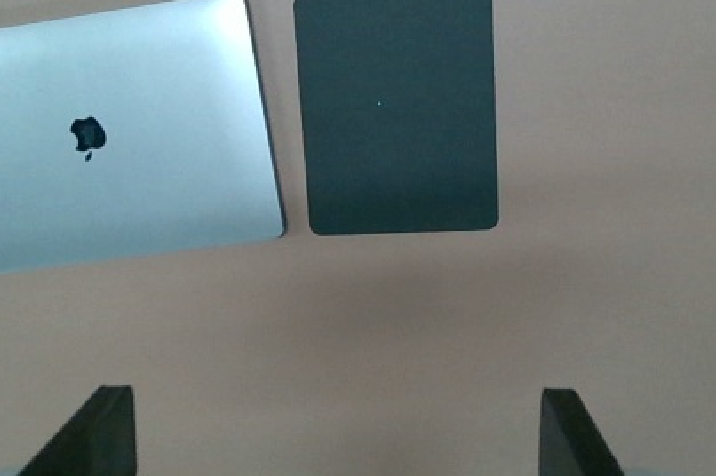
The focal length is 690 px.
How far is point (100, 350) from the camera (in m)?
0.64
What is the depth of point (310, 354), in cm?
62.3
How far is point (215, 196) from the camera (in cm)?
59.5
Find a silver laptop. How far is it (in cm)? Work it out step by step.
Location: (89, 137)
Edges: (74, 18), (113, 258)
Apparent size = sqrt((113 - 74)^2 + (258 - 18)^2) = 243 px
Real size: about 21.2 cm
Depth = focal length * real size / apparent size = 690 * 21.2 / 243 = 60.2 cm
